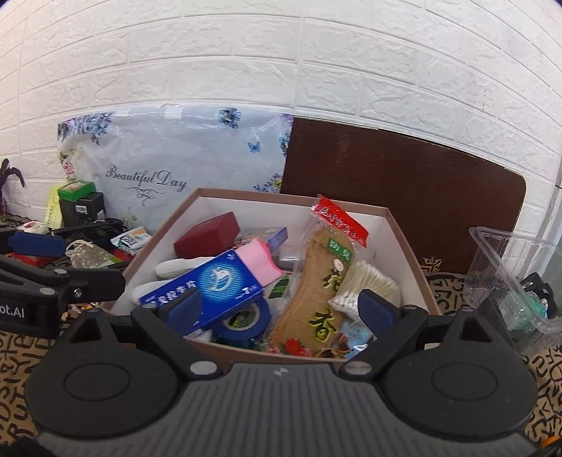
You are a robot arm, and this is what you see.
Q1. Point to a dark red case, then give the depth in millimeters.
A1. (x=207, y=233), 315 mm

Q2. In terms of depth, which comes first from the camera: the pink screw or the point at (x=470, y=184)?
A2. I don't see the pink screw anywhere in the frame.

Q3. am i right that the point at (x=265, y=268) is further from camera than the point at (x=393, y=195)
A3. No

